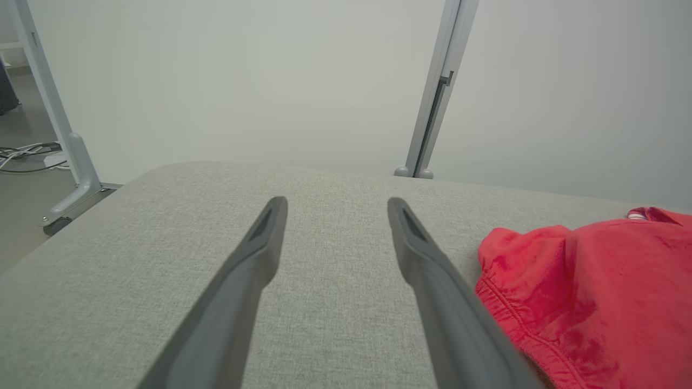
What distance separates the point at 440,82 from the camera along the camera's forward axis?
669 mm

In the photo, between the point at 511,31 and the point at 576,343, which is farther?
the point at 511,31

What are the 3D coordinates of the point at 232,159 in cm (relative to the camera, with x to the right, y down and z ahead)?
(-33.9, -8.2, 79.6)

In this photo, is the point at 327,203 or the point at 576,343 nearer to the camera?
the point at 576,343

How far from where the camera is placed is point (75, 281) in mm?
226

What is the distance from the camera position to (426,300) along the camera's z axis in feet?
0.231

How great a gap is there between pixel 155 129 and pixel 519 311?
0.932 metres

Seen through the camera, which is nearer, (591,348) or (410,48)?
(591,348)

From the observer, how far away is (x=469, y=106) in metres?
0.683

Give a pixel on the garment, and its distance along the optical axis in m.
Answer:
(594, 280), 0.173 m

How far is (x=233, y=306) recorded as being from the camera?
62 millimetres

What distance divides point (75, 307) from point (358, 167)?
2.143 feet

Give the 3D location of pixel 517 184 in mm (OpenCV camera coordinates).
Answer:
(515, -6, 790)

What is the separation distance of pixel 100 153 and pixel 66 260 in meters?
0.794

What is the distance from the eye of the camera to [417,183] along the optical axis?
43.6 cm

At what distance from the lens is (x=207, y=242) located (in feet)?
0.911

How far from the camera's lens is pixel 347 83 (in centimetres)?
66.7

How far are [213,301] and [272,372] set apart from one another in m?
0.152
